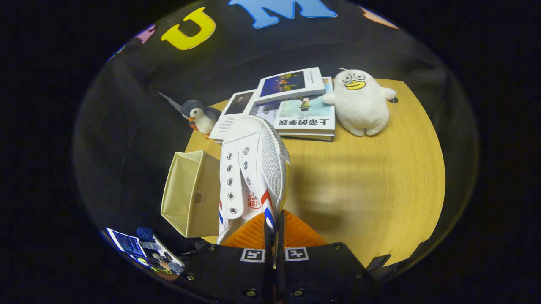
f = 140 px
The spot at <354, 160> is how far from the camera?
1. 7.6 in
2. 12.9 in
2
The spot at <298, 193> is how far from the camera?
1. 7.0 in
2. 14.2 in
2
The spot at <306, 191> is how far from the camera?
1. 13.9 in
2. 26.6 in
1
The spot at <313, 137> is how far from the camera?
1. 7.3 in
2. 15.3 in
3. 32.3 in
2
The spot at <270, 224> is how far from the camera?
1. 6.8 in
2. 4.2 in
2
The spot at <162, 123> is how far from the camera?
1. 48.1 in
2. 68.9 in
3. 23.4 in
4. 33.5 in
4
